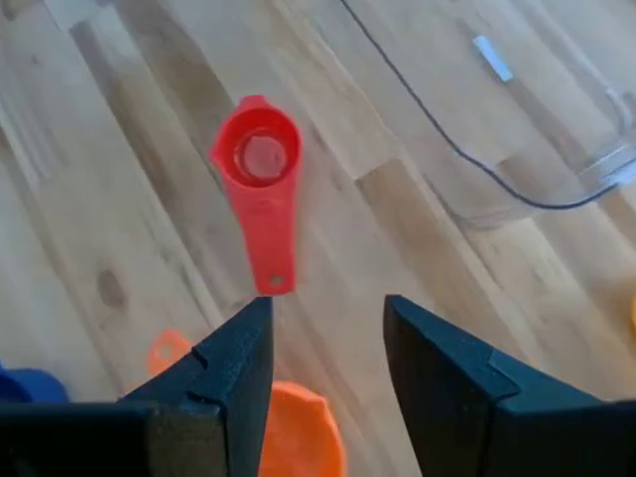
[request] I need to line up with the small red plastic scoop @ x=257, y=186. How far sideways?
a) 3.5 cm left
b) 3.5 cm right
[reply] a)
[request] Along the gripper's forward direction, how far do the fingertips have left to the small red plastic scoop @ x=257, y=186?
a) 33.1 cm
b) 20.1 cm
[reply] b)
